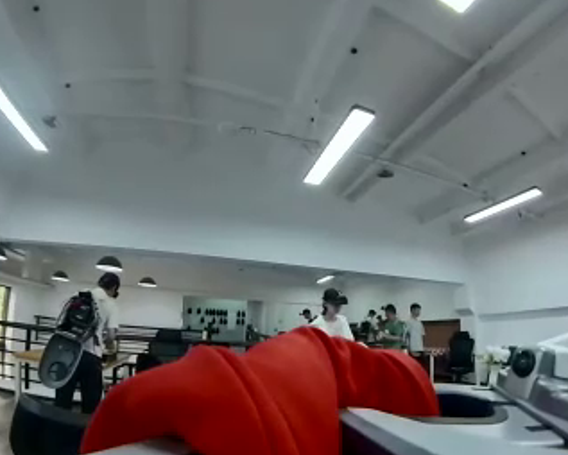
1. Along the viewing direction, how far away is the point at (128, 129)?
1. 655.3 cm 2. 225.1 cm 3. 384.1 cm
3. 384.1 cm
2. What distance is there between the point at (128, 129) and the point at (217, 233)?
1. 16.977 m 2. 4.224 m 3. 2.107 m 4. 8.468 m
3. 2.107 m
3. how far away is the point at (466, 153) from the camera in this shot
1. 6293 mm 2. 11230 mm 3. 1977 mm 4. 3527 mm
4. 3527 mm
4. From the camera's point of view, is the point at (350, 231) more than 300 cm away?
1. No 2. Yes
2. Yes
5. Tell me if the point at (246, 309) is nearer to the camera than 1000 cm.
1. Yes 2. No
1. Yes
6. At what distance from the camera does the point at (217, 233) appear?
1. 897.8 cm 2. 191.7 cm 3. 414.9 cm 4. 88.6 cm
3. 414.9 cm
